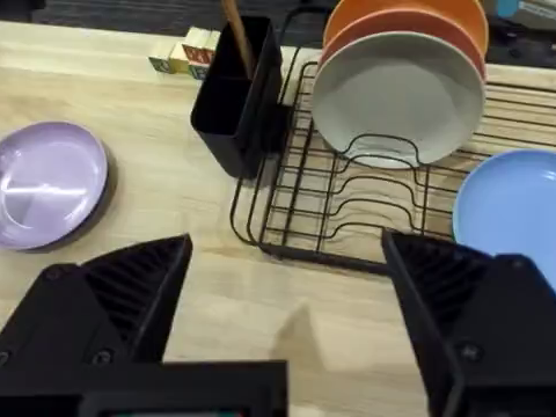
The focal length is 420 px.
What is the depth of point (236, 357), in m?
0.45
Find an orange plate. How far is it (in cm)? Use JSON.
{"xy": [395, 19], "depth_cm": 39.3}
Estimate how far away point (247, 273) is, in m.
0.48
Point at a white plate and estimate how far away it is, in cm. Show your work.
Location: (397, 85)
Edges: (313, 99), (483, 99)
Span in the image = 483 - 313 = 170 px
True span ≈ 17.2 cm
Distance = focal length * true span / span in the image = 420 * 17.2 / 170 = 42.5 cm
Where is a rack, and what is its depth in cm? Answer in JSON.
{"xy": [320, 202], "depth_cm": 50.5}
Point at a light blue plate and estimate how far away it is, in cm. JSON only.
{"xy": [539, 209], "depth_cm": 45.3}
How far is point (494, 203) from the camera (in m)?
0.46
